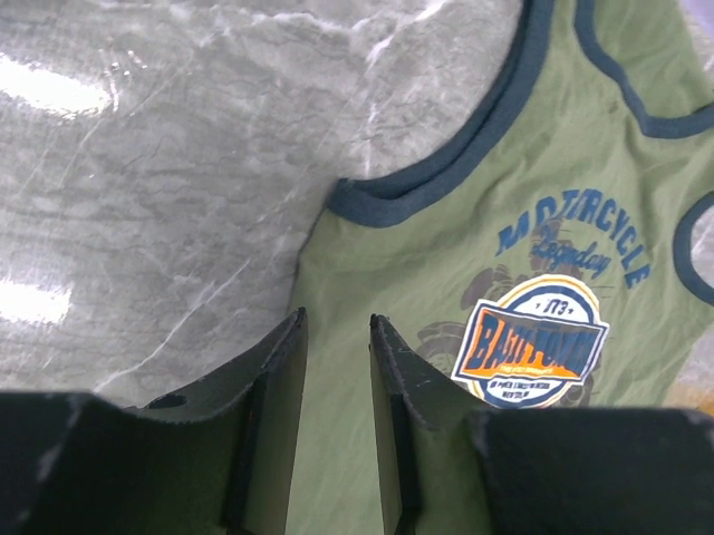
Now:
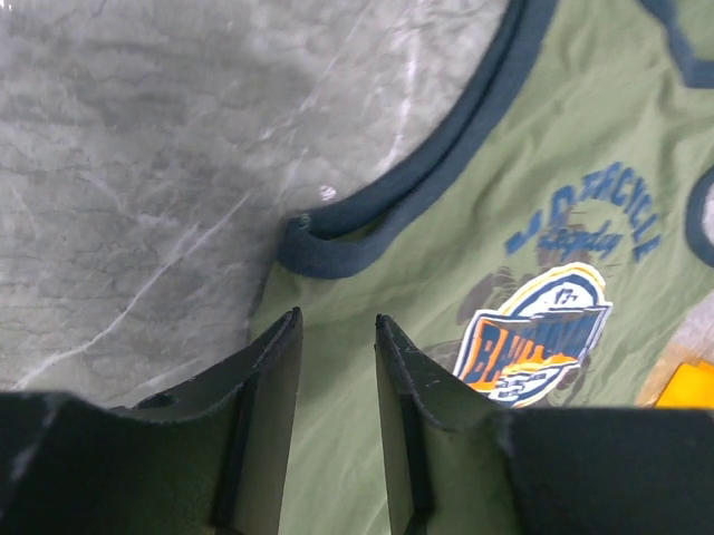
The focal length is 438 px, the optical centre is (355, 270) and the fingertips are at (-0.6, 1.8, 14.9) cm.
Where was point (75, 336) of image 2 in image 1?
[130, 359]
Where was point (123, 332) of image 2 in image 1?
[162, 358]
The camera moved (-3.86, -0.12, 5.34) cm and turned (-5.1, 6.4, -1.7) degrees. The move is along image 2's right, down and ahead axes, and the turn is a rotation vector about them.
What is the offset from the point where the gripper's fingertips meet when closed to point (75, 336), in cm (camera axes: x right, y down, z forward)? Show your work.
Same point in image 1: (130, 359)
Lens distortion: small
Without the rotation = (130, 359) rotated by (5.1, -6.4, 1.7) degrees = (66, 316)
Disparity in y = 316 - 336 = -20 px
Pixels from centre = 316 - 270 = 46 px
Depth = (focal length × move down - pixels from centre × move ahead) / disparity = (438 × (-0.12) - 46 × 5.34) / (-20) = (-52.56 - 245.64) / (-20) = -298.2 / (-20) = 14.9 cm
Right of the camera ≈ -9.7 cm
Down from the camera ≈ 2.3 cm
Offset = (right, down, depth) - fingertips = (-9.7, 2.3, 14.9) - (-0.6, 1.8, 14.9) = (-9.1, 0.5, 0.0) cm
Between the fingers? no
